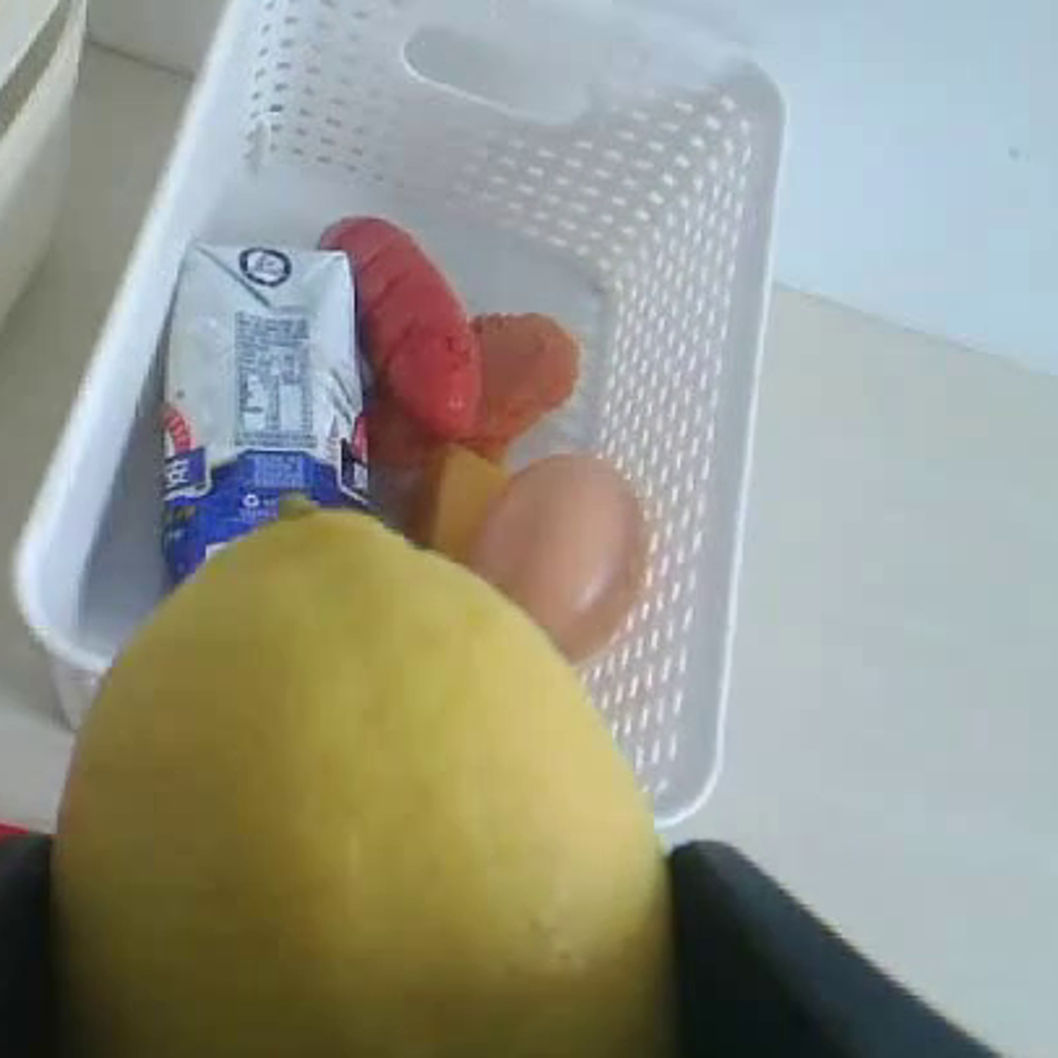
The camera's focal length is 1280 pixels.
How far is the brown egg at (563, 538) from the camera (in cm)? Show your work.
True span ≈ 4.1 cm
Opposite edges: (506, 486), (635, 604)
Span in pixels = √((635 - 506)² + (604 - 486)²) = 175 px
Distance = focal length · true span / span in pixels = 1280 · 4.1 / 175 = 30.0 cm
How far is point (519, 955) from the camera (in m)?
0.093
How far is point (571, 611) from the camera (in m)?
0.291
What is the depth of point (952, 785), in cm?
37.6
